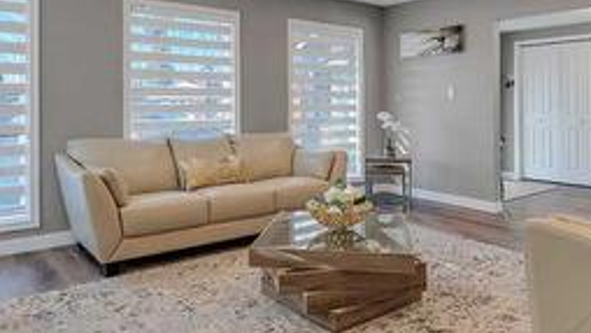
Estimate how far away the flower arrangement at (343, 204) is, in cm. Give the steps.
Opposite edges: (317, 223), (364, 190)
Actual size ≈ 32.9 cm
Size in the image = √((364 - 317)² + (223 - 190)²) = 57 px
Focal length ≈ 460 px
Distance from the camera = focal length · actual size / size in the image = 460 · 32.9 / 57 = 265.5 cm
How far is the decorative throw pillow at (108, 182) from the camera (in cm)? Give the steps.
Opposite edges: (92, 166), (125, 205)
Actual size ≈ 34.7 cm
Size in the image = √((125 - 92)² + (205 - 166)²) = 51 px
Distance from the camera = focal length · actual size / size in the image = 460 · 34.7 / 51 = 313.0 cm
